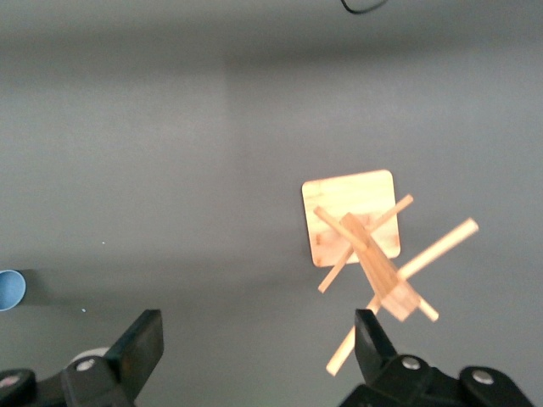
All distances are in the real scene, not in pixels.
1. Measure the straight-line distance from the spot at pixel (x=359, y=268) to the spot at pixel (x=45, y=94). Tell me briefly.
They're about 68.5 cm apart.
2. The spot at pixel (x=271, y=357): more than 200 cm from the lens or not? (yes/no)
no
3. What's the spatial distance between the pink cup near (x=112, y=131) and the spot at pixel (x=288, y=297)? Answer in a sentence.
I'd need a view that shows the pink cup, and this one doesn't.
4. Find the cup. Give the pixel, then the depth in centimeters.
(x=9, y=290), 66.7 cm
